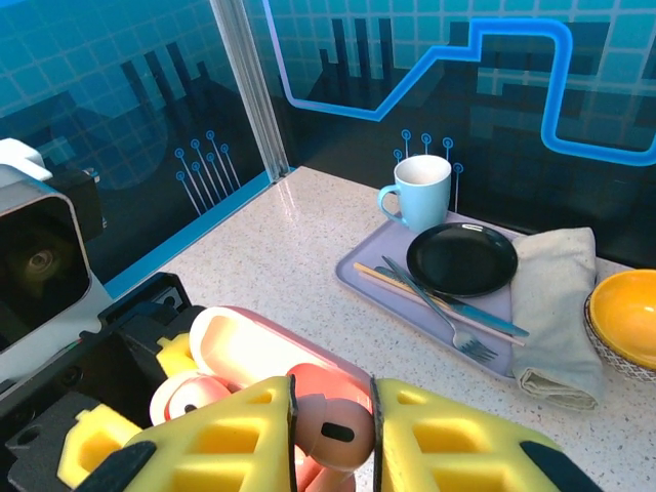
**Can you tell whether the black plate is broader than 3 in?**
Yes.

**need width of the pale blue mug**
4.1 in.

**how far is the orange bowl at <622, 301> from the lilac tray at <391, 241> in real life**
12.4 in.

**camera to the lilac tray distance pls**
25.3 in.

